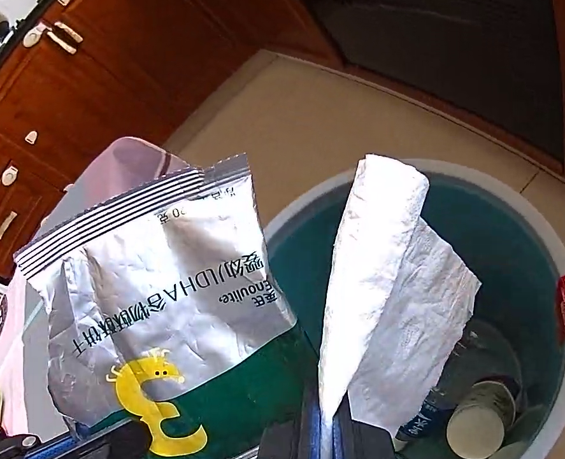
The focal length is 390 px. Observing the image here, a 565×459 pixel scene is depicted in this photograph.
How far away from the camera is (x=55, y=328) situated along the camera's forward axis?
12.1 cm

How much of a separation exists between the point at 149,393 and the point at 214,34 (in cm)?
133.0

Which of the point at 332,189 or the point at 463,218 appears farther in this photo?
the point at 332,189

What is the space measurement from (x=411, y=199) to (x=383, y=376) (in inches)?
2.43

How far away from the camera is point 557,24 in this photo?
0.31 meters

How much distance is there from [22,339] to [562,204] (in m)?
0.86

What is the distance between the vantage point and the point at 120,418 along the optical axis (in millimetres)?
131

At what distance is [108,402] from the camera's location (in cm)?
12.9

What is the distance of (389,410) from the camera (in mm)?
128

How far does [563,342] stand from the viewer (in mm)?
157

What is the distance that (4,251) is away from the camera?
1191 millimetres

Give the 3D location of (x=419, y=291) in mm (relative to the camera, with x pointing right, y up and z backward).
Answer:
(47, -21, -129)

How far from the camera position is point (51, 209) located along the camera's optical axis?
1.24m

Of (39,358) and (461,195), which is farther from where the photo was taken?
(39,358)

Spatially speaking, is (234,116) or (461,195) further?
(234,116)

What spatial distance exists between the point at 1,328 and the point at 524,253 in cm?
64.0

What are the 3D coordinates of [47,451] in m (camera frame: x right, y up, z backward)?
(-0.091, -0.076, -0.110)

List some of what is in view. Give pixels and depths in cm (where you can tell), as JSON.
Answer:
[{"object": "paper cup", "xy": [479, 420], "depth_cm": 26.6}, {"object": "paper towel", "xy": [393, 295]}]
